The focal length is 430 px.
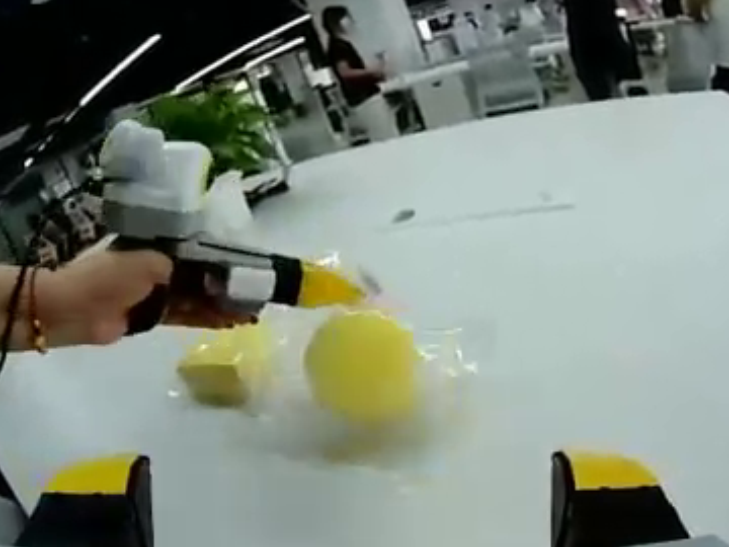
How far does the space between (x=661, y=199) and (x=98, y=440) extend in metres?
0.699

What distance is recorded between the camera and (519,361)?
0.299m

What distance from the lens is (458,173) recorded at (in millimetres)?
722

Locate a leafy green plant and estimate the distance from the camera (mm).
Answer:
[207, 122], 765 mm

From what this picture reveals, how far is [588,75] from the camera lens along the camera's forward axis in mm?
2245

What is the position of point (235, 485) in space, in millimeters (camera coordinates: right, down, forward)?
(-95, 158, 281)

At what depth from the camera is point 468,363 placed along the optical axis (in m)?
0.317

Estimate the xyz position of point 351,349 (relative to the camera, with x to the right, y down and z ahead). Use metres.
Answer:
(-0.008, 0.048, 0.269)

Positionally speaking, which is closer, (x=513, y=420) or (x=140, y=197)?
(x=140, y=197)

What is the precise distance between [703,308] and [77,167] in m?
6.519

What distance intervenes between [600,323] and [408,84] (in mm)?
3132

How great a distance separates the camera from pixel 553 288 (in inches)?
14.07

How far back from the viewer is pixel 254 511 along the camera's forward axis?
255mm

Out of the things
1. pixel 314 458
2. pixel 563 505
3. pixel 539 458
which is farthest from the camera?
pixel 314 458

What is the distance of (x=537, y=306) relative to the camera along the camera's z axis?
0.344 metres

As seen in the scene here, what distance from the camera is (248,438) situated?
0.324 meters

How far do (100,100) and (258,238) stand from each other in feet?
19.424

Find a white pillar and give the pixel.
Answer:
(353,7)

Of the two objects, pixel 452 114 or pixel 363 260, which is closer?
pixel 363 260
